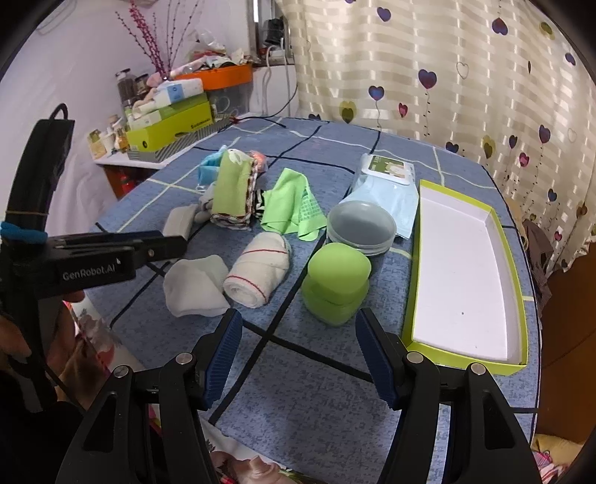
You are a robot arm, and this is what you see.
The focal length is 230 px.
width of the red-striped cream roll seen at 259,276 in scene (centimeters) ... 5
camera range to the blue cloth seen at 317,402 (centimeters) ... 16
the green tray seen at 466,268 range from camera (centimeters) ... 24
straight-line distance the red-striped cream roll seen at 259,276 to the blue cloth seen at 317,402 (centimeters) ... 12
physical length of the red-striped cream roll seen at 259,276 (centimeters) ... 8
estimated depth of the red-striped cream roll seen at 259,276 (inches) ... 8
